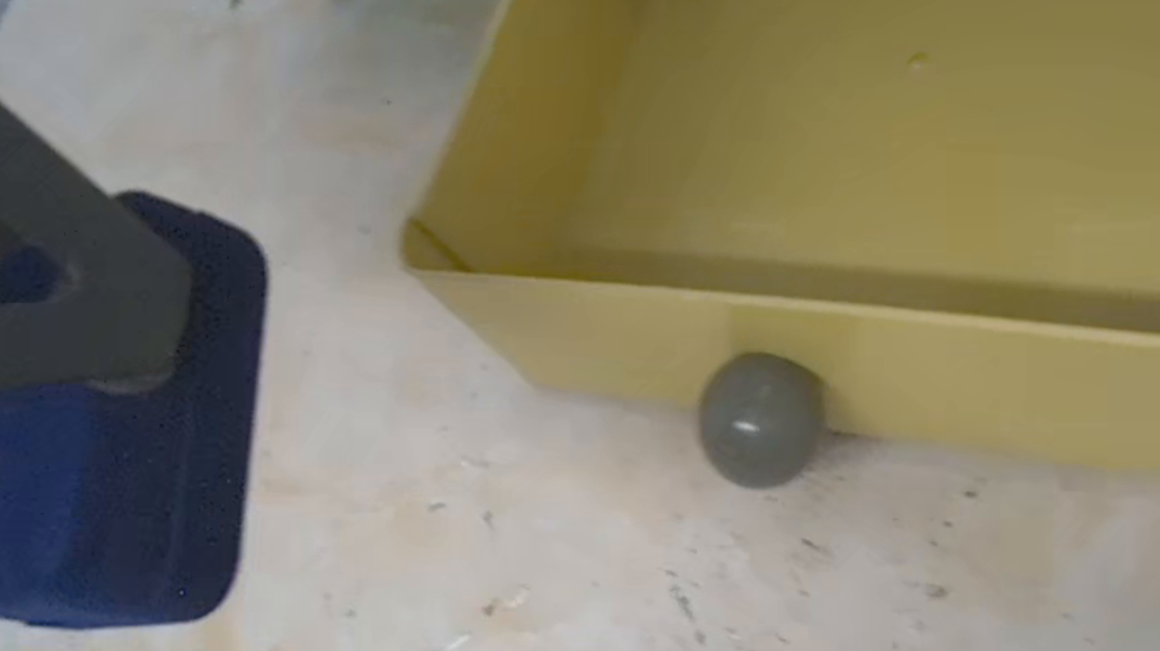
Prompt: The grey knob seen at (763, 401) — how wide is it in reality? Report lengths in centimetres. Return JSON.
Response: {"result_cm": 2.7}

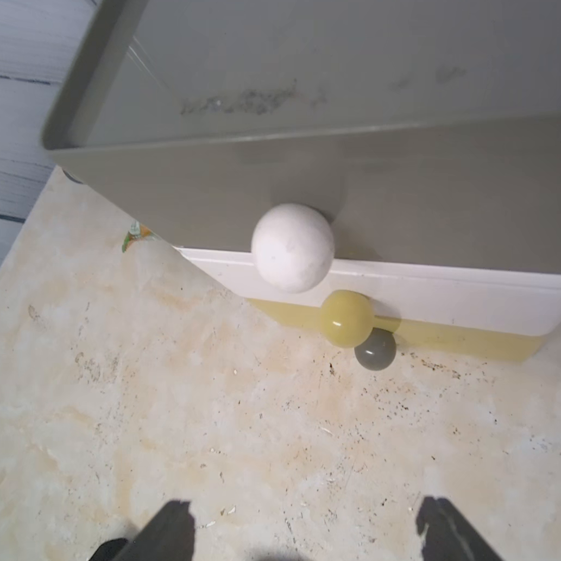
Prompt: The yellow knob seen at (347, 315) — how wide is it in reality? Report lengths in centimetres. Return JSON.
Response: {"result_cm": 2.8}

